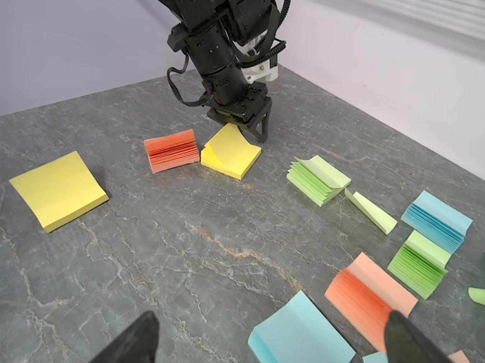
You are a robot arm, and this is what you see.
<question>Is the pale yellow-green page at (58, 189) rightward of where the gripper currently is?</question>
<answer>no</answer>
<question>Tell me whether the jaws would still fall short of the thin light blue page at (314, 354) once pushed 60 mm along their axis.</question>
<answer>yes</answer>
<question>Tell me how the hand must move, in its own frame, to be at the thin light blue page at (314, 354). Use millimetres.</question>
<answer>right 42 mm / down 160 mm / forward 89 mm</answer>
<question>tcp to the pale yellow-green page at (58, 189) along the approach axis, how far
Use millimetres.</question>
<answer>237 mm</answer>
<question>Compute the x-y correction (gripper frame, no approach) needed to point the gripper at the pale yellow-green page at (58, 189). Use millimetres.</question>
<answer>left 282 mm / down 73 mm</answer>
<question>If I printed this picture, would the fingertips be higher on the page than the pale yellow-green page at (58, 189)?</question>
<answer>no</answer>
